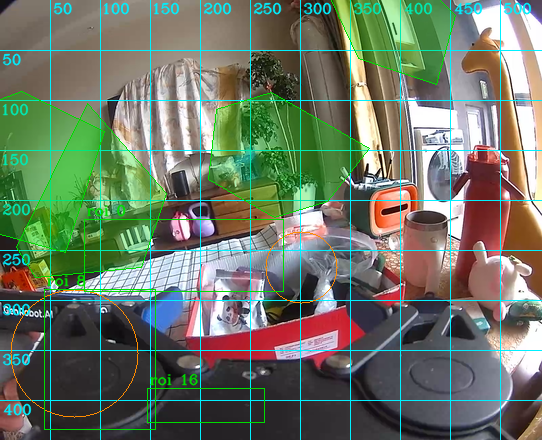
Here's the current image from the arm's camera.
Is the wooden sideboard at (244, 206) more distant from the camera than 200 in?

No

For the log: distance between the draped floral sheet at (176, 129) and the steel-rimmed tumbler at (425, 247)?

Approx. 77.1 in

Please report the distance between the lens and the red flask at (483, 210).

Approx. 13.0 in

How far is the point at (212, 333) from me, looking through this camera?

Approx. 13.0 in

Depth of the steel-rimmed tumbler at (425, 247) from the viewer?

Approx. 14.6 in

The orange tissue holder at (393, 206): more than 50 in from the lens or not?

No

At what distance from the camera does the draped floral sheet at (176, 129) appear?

Approx. 72.0 in

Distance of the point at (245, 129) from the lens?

Approx. 74.1 in

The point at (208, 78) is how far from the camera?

Approx. 70.2 in

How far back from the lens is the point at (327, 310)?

Approx. 11.7 in

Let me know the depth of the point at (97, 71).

Approx. 62.8 in

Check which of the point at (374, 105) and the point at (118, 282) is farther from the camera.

The point at (374, 105)

